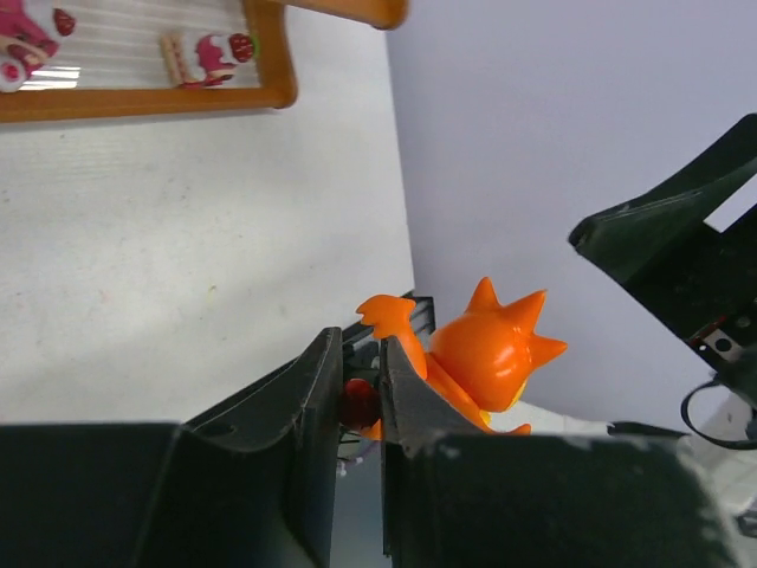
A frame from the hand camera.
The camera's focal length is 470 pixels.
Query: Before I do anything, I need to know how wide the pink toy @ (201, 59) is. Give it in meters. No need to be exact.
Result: 0.04 m
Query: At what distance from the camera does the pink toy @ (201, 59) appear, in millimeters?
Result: 370 mm
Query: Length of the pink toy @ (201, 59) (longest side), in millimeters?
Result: 70 mm
